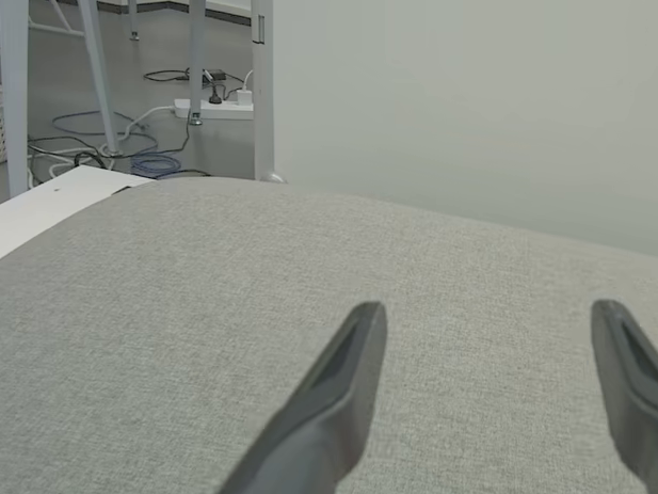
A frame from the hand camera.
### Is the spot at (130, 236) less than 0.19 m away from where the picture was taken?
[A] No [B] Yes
[A] No

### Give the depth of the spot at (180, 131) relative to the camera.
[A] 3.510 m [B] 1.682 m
[B] 1.682 m

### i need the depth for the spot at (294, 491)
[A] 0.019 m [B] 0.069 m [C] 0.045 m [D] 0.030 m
[B] 0.069 m

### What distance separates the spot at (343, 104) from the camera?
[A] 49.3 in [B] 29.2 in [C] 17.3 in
[B] 29.2 in

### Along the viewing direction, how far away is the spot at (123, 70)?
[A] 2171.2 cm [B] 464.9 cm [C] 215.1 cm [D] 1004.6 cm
[C] 215.1 cm

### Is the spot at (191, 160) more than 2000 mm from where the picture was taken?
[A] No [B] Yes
[A] No

